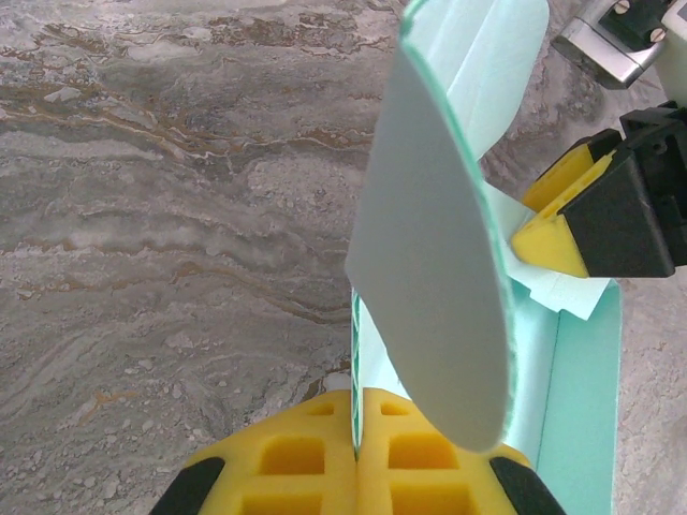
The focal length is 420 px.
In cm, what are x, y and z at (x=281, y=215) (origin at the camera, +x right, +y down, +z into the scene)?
(-3.6, -2.3, 22.8)

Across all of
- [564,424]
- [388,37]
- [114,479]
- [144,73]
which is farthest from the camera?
[388,37]

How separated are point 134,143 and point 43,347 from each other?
0.11 metres

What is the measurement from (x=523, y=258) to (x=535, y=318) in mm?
45

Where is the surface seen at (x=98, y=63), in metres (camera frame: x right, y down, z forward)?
(-0.138, -0.107, 0.229)

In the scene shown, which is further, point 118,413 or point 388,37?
point 388,37

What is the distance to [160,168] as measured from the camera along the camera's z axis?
8.42 inches

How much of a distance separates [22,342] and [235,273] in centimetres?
8.7

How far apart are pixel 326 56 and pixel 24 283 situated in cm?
23.5

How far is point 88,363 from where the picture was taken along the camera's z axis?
16.5 centimetres

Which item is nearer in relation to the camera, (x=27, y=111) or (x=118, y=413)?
(x=118, y=413)

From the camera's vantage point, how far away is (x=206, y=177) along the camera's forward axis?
0.726 feet

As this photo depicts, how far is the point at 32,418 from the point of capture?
151 mm

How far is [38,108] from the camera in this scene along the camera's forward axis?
205 mm

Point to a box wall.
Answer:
[360, 324]

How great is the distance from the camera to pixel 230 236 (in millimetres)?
211

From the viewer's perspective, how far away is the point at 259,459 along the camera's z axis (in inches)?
2.55

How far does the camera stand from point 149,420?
164mm
